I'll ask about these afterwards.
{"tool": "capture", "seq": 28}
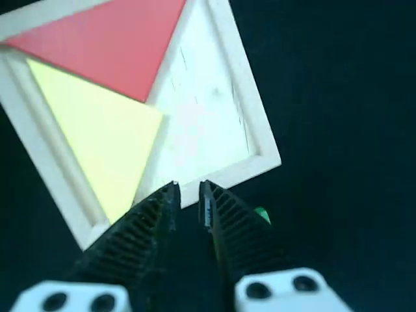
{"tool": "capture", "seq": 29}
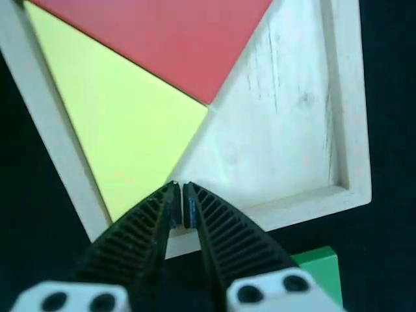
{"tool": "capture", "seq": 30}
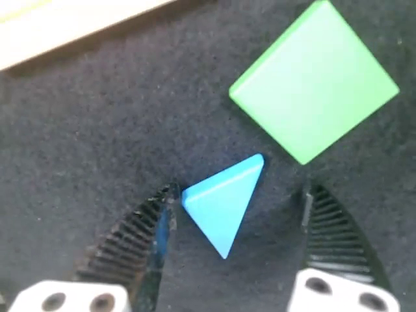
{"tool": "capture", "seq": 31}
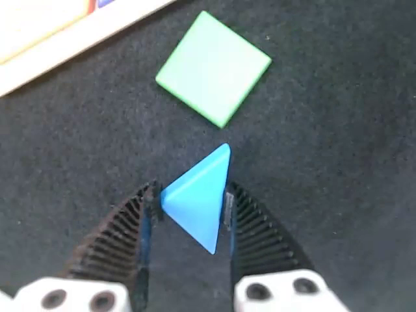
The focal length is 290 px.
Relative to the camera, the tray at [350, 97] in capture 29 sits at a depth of twelve centimetres.
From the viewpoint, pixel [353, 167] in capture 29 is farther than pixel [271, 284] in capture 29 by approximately five centimetres.
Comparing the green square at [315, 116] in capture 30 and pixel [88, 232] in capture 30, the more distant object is pixel [88, 232] in capture 30.
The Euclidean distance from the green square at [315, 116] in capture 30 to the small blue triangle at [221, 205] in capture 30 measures five centimetres.
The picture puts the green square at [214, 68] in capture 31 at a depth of fifteen centimetres.
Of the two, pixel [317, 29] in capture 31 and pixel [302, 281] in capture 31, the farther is pixel [317, 29] in capture 31.
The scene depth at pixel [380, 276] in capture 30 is eight centimetres.
